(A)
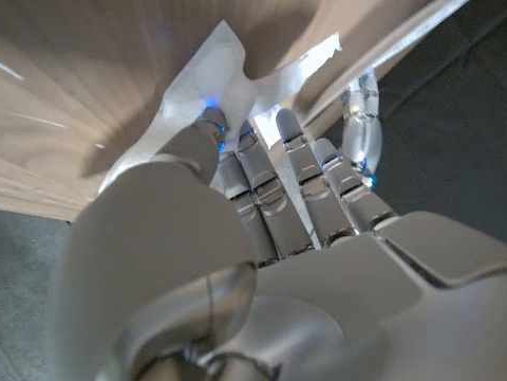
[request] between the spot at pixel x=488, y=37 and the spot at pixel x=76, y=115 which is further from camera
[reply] The spot at pixel x=488, y=37.
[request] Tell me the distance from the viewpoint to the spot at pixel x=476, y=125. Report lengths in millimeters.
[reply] About 526 mm.
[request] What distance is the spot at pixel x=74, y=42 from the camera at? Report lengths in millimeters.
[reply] About 93 mm.
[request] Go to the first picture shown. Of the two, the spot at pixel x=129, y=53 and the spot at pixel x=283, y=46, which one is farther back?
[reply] The spot at pixel x=283, y=46.
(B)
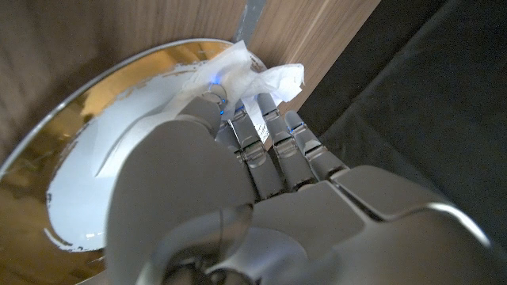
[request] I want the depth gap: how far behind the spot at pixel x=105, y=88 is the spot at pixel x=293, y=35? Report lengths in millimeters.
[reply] About 67 mm.
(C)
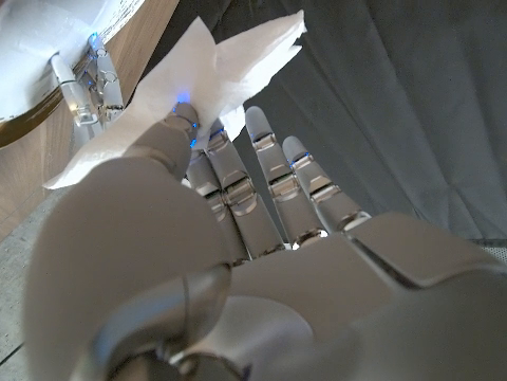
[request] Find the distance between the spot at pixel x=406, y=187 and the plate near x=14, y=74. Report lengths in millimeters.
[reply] About 752 mm.
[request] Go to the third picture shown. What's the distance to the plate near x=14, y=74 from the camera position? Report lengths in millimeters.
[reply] About 226 mm.
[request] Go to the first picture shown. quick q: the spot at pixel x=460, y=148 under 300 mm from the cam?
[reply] No.
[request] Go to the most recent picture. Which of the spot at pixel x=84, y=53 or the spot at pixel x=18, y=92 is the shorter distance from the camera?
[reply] The spot at pixel x=18, y=92.
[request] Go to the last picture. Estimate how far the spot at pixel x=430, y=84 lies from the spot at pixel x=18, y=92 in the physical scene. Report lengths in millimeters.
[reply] About 613 mm.
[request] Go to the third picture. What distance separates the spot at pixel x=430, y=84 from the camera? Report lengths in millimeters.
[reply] About 444 mm.
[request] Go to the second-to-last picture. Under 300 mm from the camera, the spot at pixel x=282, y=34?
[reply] Yes.
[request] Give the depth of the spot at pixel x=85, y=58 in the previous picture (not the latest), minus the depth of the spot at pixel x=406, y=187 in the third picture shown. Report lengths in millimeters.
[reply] -560 mm.
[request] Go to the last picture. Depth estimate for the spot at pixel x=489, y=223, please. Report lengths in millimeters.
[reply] About 625 mm.
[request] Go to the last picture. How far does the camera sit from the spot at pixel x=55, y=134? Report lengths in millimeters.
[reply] About 441 mm.
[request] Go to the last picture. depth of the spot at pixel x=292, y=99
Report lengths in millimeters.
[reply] About 558 mm.
